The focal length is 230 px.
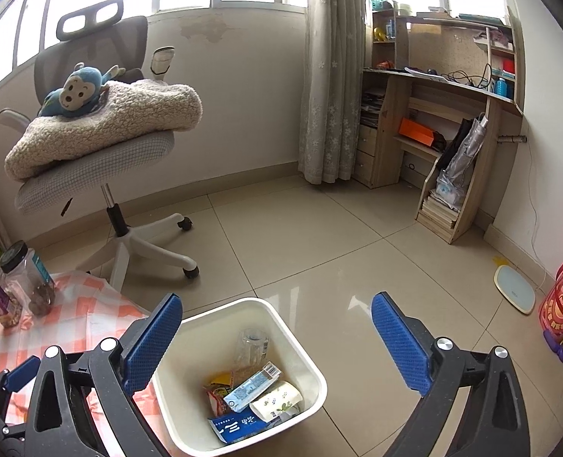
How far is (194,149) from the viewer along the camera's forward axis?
1149 millimetres

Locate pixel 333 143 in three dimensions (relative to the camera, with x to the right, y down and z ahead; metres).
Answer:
(0.275, -0.445, 1.153)

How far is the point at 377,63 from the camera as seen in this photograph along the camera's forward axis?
1.206 m

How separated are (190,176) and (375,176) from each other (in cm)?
107.0

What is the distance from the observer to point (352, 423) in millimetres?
382

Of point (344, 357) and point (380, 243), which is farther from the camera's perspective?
point (380, 243)

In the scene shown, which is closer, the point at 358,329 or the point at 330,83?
the point at 358,329

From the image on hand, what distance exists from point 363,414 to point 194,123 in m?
0.829

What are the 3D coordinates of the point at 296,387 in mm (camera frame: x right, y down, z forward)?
(29, 304, 374)

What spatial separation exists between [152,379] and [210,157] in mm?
1163

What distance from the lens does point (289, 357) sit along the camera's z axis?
13.51 inches

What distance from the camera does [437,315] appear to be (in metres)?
0.608

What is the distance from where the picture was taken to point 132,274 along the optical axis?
0.764 metres

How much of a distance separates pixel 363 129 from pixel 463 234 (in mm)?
812

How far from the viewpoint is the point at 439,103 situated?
95.8 centimetres

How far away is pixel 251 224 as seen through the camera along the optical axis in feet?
3.413

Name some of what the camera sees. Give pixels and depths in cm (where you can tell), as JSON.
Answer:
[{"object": "bin", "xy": [217, 313], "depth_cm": 36.4}, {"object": "light-blue milk carton", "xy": [251, 391], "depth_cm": 35.2}, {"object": "floor scale", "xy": [515, 290]}]

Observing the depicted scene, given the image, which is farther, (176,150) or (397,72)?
(176,150)
